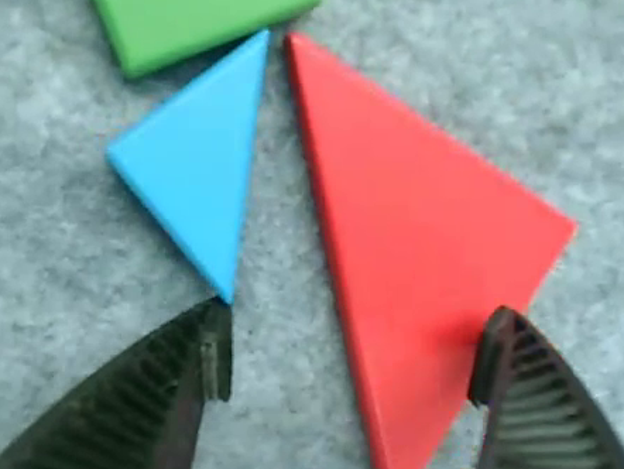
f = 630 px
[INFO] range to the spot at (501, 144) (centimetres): 13.3
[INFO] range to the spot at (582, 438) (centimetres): 9.2
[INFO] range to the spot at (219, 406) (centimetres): 12.7
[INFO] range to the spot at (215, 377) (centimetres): 11.2
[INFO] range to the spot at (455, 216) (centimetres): 12.7
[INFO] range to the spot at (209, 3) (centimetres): 10.5
